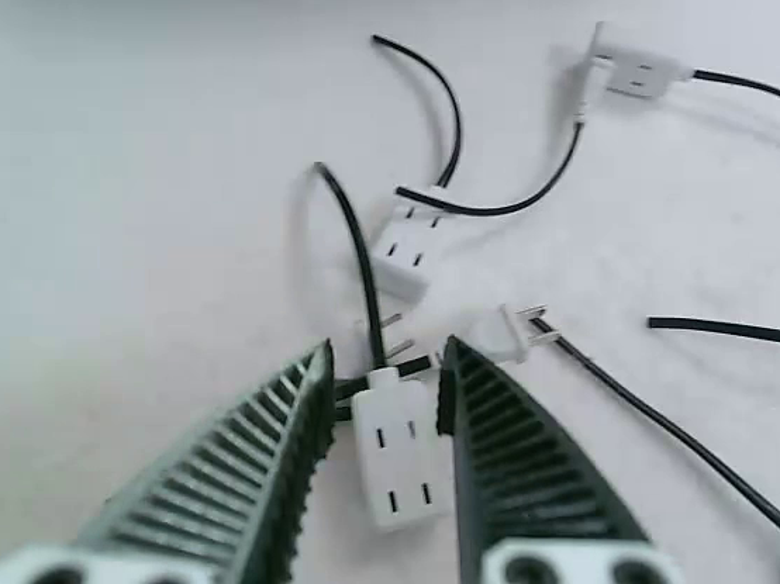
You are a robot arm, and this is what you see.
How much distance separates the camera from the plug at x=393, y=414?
I'd say 26.0 cm.
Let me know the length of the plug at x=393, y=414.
About 6.1 cm, I think.
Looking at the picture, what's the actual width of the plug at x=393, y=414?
3.1 cm, roughly.
